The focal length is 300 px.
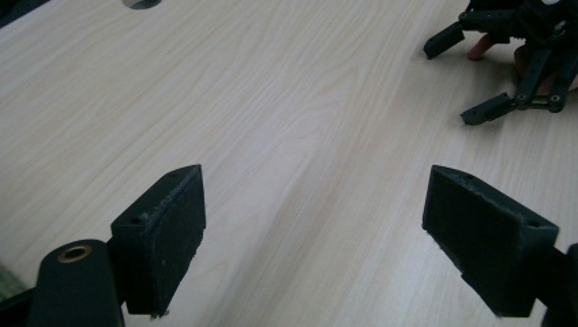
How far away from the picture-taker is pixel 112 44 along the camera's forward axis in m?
0.327

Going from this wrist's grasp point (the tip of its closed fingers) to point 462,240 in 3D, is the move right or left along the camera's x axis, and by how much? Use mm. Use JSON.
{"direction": "right", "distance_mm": 38}

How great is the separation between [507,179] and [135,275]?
30.9 centimetres

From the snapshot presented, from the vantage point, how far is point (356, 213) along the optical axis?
9.63 inches

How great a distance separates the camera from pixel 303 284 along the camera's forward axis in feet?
0.710

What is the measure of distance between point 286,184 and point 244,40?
188mm

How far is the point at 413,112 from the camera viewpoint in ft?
0.986

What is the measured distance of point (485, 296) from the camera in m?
0.073

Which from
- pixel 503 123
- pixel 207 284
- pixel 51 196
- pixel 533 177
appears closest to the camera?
pixel 207 284

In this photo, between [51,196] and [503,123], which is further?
[503,123]

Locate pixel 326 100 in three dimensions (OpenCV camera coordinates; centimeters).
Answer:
(3.8, -6.5, 30.2)

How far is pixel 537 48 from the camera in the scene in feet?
0.851

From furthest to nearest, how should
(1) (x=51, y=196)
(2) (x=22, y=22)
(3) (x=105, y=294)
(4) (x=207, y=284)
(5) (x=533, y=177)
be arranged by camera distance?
(2) (x=22, y=22), (5) (x=533, y=177), (1) (x=51, y=196), (4) (x=207, y=284), (3) (x=105, y=294)

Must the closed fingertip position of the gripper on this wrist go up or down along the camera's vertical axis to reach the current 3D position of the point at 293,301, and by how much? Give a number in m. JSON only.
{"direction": "down", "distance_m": 0.091}

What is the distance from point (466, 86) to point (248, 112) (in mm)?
239

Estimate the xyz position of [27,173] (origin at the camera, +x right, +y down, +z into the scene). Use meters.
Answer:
(-0.221, 0.008, 0.248)

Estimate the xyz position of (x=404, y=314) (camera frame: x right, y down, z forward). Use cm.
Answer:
(8.2, 10.8, 21.0)

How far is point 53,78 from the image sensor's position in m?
0.299

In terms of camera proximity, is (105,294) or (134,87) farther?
(134,87)

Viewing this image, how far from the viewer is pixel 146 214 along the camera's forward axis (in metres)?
0.067

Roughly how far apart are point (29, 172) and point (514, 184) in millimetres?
424

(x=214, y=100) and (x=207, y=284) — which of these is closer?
(x=207, y=284)

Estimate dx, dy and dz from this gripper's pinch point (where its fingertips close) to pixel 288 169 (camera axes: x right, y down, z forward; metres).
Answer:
(-0.010, -0.002, 0.147)

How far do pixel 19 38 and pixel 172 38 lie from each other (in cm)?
16.5

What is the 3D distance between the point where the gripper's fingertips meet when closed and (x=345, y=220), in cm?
13.8

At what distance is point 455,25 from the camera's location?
1.021 feet

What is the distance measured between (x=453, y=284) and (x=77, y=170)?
0.317 meters
